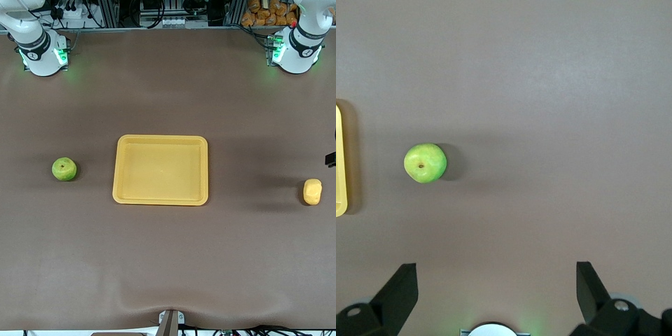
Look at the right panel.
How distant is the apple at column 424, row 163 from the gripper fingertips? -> 16.0 inches
